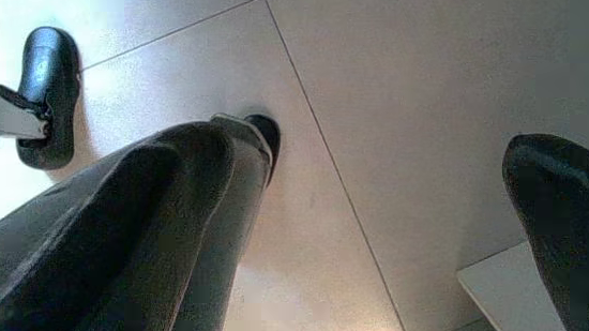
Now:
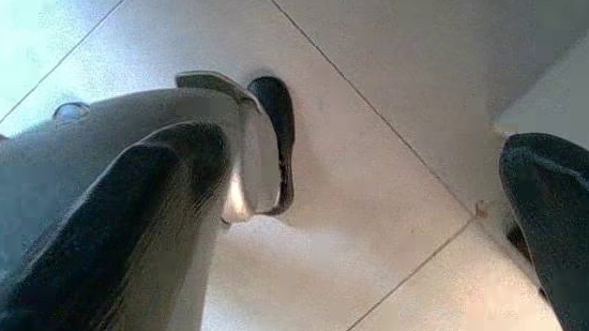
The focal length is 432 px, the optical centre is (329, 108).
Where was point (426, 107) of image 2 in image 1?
[404, 236]
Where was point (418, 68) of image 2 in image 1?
[410, 199]
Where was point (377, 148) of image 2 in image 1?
[347, 257]
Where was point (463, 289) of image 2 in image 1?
out of view
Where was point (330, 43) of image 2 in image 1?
[341, 149]
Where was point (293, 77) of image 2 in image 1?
[296, 167]
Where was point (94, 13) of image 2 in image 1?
[128, 37]
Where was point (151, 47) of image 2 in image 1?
[171, 90]
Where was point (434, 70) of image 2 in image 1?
[423, 206]
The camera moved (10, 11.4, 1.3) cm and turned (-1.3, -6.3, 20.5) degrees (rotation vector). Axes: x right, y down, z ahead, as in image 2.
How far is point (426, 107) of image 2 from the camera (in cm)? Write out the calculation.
In image 1: (404, 236)
Lens distortion: small
With the camera's turn undone = (404, 236) rotated by (1.3, 6.3, -20.5) degrees = (492, 186)
Shift in y = 186 - 107 = 79 px
Pixels from centre = 186 - 108 = 78 px
Depth = (focal length · move down - pixels from centre · move ahead) / shift = (432 · 11.4 - 78 · 1.3) / 79 = (4924.8 - 101.4) / 79 = 4823.4 / 79 = 61.1 cm
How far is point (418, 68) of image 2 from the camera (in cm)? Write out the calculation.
In image 1: (410, 199)
Lens distortion: small
With the camera's turn undone = (410, 199) rotated by (1.3, 6.3, -20.5) degrees = (485, 148)
Shift in y = 148 - 68 = 80 px
Pixels from centre = 148 - 108 = 40 px
Depth = (focal length · move down - pixels from centre · move ahead) / shift = (432 · 11.4 - 40 · 1.3) / 80 = (4924.8 - 52) / 80 = 4872.8 / 80 = 60.9 cm
